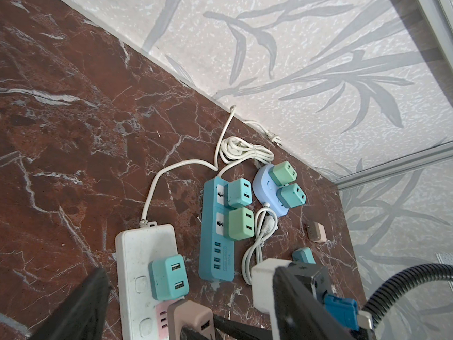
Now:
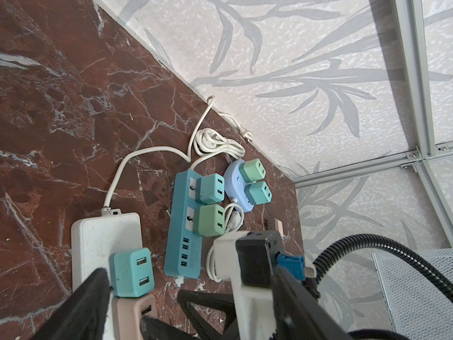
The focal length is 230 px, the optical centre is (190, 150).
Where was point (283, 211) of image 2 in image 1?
[325, 215]
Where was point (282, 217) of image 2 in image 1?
[324, 221]
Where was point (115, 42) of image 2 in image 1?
[140, 71]
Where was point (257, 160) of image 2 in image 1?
[286, 163]
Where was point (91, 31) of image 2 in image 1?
[119, 65]
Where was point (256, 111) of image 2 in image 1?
[282, 114]
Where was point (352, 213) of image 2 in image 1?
[409, 212]
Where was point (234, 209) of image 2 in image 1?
[267, 213]
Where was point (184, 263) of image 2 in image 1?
[217, 266]
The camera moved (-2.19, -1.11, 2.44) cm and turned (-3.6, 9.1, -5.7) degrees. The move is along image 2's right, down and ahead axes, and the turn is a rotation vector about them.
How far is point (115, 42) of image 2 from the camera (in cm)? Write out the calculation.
In image 1: (140, 71)
Lens distortion: small, but non-square pixels can throw off triangulation
Estimated depth ~ 40.5 cm
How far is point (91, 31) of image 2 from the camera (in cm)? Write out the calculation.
In image 1: (119, 65)
Lens distortion: small, but non-square pixels can throw off triangulation
Estimated depth ~ 37.3 cm
